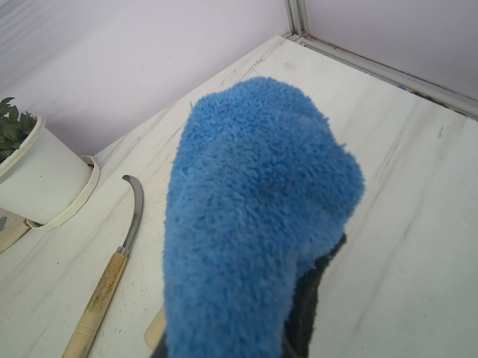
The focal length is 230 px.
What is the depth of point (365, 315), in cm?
17.9
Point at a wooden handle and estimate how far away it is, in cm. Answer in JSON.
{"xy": [82, 339], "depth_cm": 24.6}
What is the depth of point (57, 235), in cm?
41.4
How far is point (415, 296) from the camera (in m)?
0.174
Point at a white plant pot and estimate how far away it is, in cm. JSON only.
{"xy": [35, 184], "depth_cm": 37.2}
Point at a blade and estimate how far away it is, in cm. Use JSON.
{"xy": [128, 179], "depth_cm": 42.5}
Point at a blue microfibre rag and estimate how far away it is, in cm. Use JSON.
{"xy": [267, 185], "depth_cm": 6.1}
